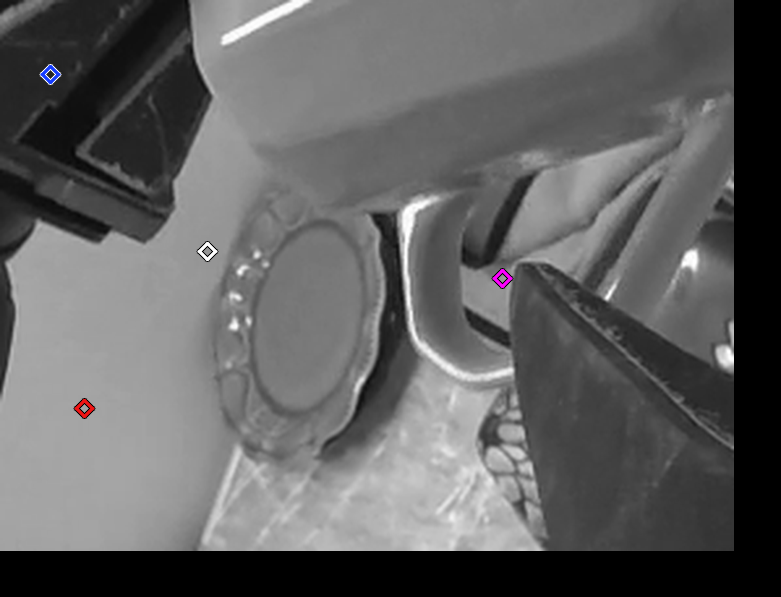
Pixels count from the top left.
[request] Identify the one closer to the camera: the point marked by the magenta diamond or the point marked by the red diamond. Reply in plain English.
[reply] The point marked by the magenta diamond is nearer the lens.
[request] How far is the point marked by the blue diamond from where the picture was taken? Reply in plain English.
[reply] About 7.5 in from the camera.
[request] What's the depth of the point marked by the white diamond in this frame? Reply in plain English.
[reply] The point marked by the white diamond sits about 31.4 in away.
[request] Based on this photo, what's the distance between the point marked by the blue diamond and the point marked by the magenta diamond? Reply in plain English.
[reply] Around 17.4 in, point to point.
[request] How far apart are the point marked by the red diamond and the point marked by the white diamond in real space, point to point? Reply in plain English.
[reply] Just about 5.9 in.
